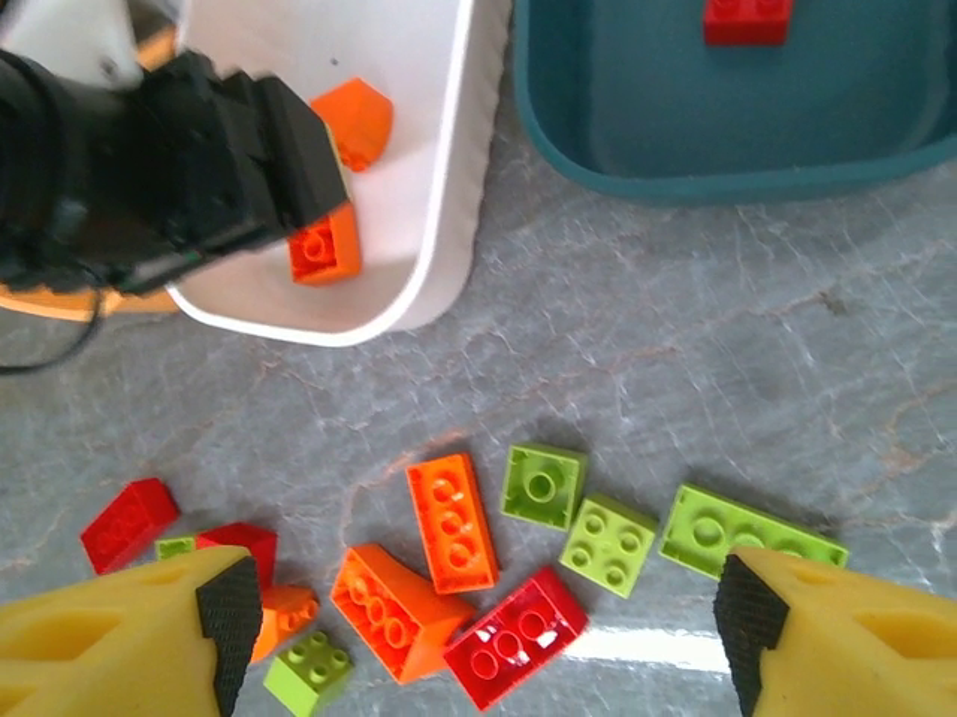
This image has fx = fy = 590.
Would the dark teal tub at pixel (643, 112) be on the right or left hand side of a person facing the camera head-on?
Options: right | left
left
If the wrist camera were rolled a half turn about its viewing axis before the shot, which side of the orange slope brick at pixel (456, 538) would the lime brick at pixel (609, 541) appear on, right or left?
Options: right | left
left
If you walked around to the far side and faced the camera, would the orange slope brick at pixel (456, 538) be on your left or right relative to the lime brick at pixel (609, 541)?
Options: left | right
right
